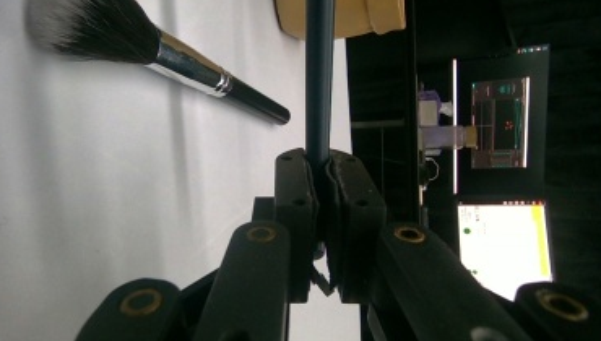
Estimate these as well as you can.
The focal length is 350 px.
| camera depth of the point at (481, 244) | 60.4in |
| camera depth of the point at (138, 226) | 4.6in |
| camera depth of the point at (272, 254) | 2.6in |
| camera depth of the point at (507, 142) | 58.4in |
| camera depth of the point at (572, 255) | 68.3in |
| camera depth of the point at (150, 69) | 4.8in |
